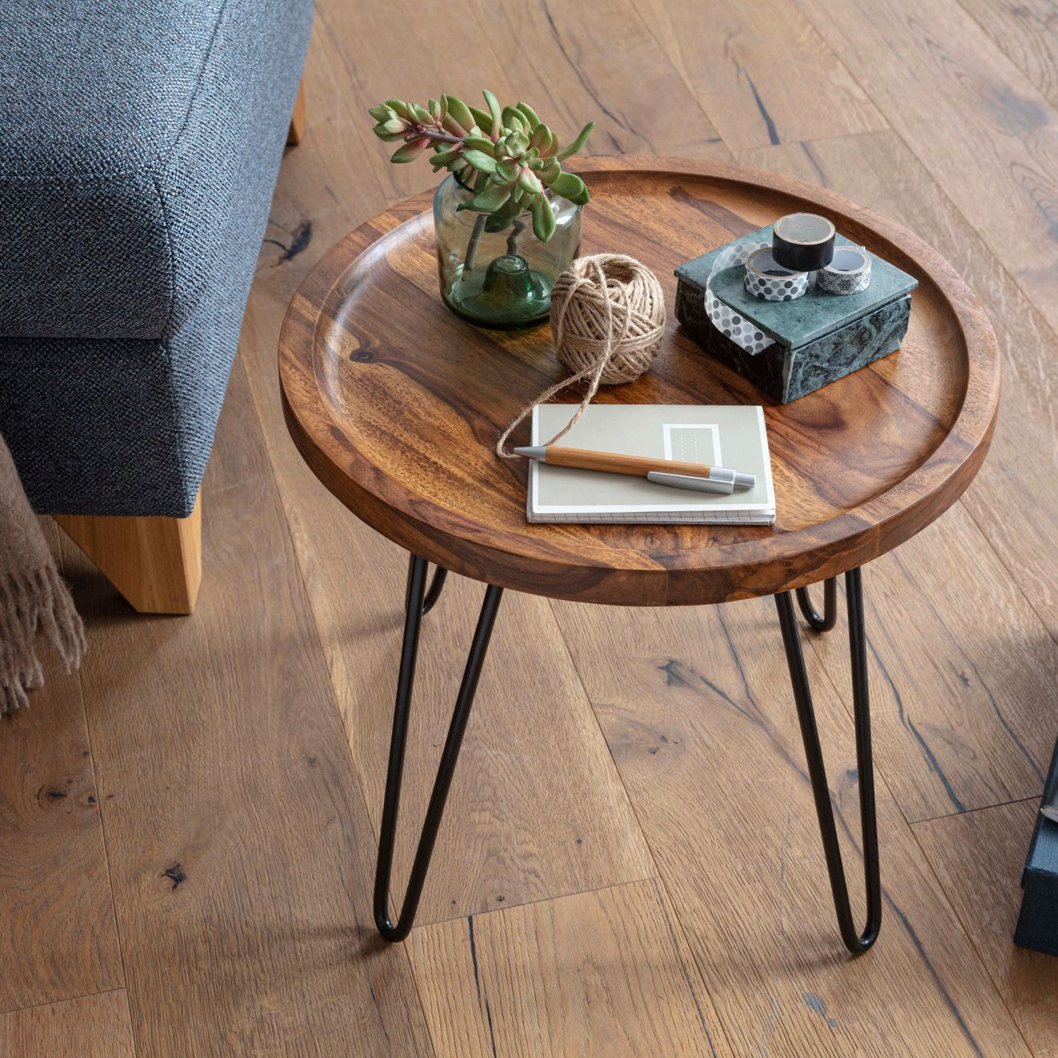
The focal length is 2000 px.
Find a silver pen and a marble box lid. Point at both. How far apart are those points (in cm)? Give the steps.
Silver pen: pixel (644, 467), depth ≈ 118.4 cm
Marble box lid: pixel (807, 307), depth ≈ 123.1 cm
Difference across the image ≈ 14.4 cm
Depth difference = 123.1 − 118.4 = 4.7 cm
Straight-line distance = √(difference across the image² + depth difference²) = √(14.4² + 4.7²) = 15.1 cm
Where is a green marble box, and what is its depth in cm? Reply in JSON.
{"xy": [799, 325], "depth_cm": 122.0}
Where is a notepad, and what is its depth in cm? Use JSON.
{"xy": [658, 442], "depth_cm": 120.7}
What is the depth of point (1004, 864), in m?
1.426
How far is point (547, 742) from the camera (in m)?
1.521
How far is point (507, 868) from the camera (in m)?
1.435
